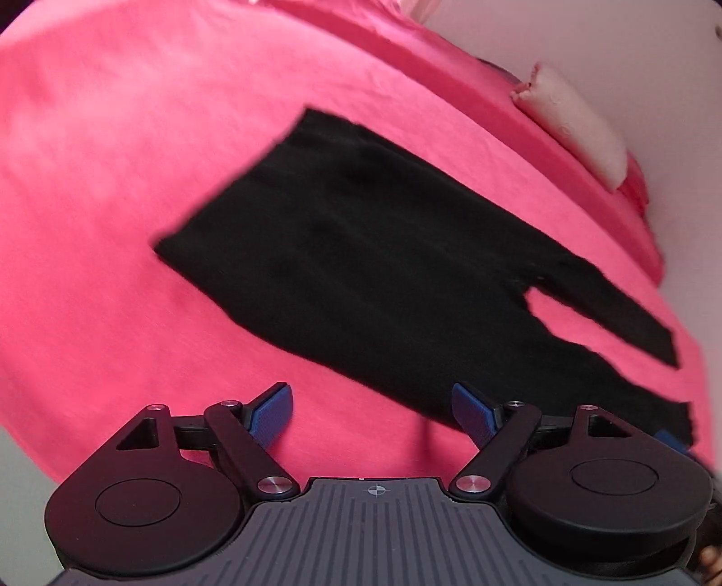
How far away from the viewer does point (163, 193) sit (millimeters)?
183
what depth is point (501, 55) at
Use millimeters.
1148
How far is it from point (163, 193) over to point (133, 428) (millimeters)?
170
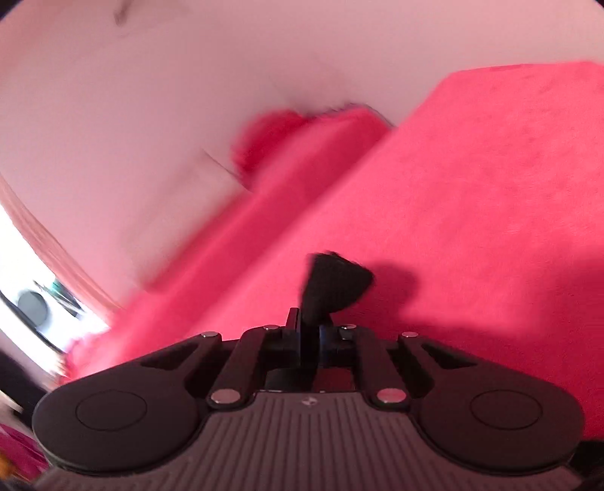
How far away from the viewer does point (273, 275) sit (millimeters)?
297
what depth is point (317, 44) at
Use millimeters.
703
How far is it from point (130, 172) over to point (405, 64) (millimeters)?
1247
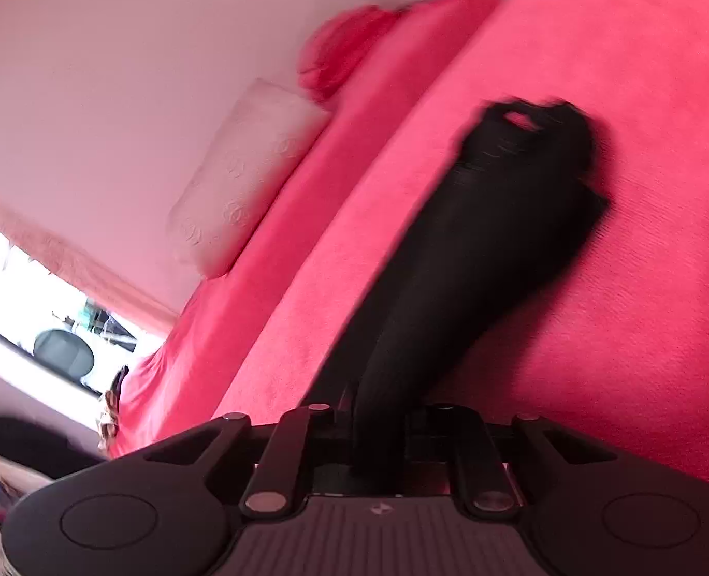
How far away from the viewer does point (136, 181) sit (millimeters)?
1242
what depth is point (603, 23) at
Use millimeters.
143
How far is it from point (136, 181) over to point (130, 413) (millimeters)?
821
